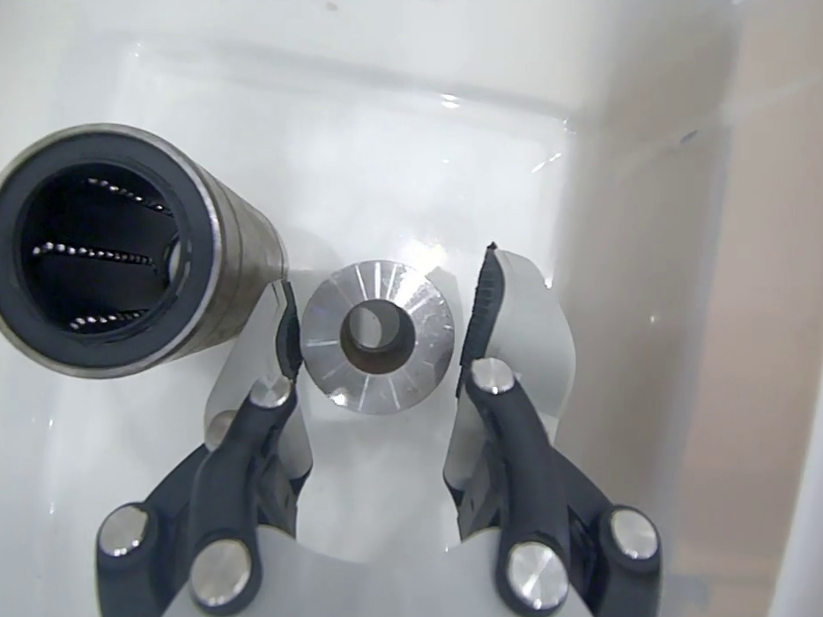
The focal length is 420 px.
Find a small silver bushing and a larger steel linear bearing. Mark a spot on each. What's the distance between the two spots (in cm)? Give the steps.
Small silver bushing: at (414, 330), depth ≈ 10.3 cm
Larger steel linear bearing: at (111, 261), depth ≈ 11.0 cm
Gap in the image plane ≈ 8.1 cm
Depth gap = 11.0 - 10.3 = 0.7 cm
Straight-line distance = sqrt(gap in the image plane^2 + depth gap^2) = sqrt(8.1^2 + 0.7^2) = 8.1 cm
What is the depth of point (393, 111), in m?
0.156
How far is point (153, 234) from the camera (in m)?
0.123
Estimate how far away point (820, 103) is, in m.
0.070
